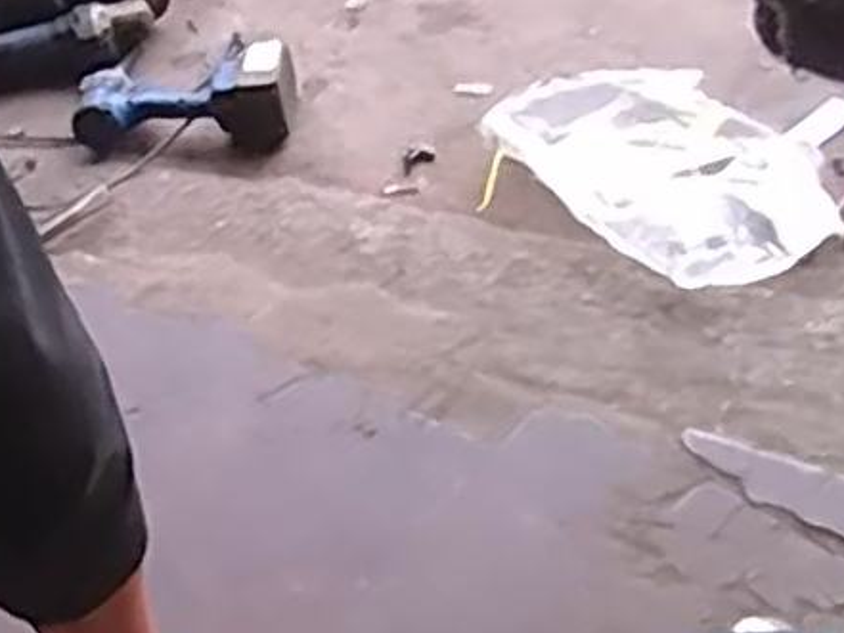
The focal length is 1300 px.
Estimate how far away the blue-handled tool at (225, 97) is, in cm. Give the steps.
Opposite edges: (77, 94), (297, 94)
Real size across the line of sight: about 24.4 cm
Size in pixels = 297 - 77 = 220 px
Depth = focal length * real size / size in pixels = 1300 * 24.4 / 220 = 144.2 cm
